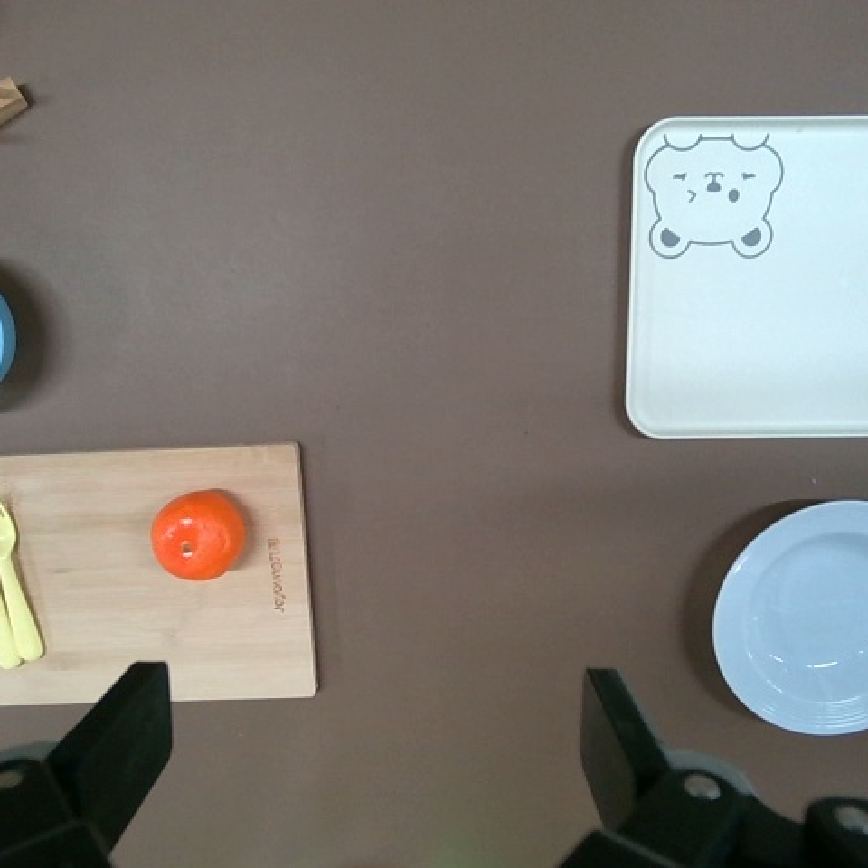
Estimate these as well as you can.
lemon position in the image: can't see any lemon
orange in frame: yes
